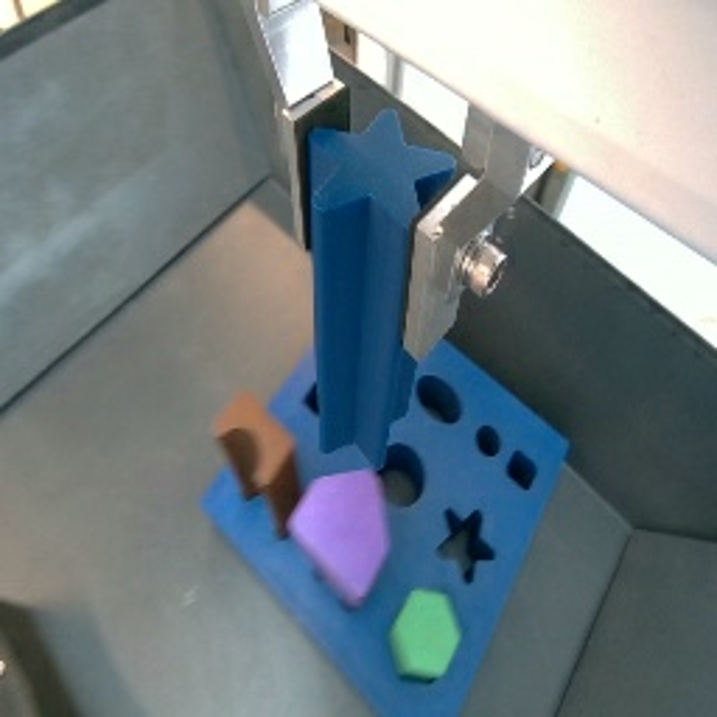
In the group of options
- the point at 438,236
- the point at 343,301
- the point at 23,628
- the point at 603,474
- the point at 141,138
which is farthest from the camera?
the point at 141,138

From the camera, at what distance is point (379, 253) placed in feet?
0.411

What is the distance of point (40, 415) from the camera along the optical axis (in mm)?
439

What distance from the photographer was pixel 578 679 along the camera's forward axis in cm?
35.5

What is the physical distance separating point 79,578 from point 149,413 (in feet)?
0.413

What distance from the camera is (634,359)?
34.7 centimetres

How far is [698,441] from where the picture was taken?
33.6 centimetres

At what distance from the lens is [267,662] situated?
1.186 feet

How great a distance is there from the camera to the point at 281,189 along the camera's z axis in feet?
1.861

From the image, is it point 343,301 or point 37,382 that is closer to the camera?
point 343,301

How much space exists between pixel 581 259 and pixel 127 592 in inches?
17.21

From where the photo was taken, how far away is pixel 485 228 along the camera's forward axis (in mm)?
106

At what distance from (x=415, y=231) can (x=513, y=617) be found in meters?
0.355

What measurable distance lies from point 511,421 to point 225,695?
0.299 metres

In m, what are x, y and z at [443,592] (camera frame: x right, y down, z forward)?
(0.073, 0.137, 0.339)

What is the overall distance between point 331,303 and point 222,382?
35.0 centimetres

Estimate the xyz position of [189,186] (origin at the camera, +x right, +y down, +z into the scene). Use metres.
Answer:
(-0.194, -0.155, 0.523)

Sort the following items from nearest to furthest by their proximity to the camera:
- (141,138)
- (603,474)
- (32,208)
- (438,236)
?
(438,236), (603,474), (32,208), (141,138)

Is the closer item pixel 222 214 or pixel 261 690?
pixel 261 690

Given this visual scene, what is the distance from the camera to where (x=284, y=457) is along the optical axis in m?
0.272

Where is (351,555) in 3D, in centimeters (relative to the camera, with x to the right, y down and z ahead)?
(0.1, 8.5, 25.0)

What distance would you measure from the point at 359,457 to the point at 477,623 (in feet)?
0.436
